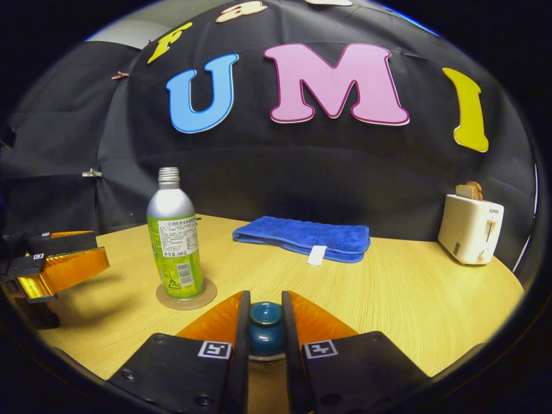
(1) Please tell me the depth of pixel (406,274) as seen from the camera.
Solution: 0.274 m
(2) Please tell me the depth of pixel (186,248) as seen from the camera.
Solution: 0.195 m
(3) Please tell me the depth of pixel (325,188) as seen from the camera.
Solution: 0.499 m
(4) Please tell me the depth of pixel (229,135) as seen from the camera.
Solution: 0.537 m
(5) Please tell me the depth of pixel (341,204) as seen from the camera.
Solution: 0.498 m
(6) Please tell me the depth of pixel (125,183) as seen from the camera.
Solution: 0.747 m
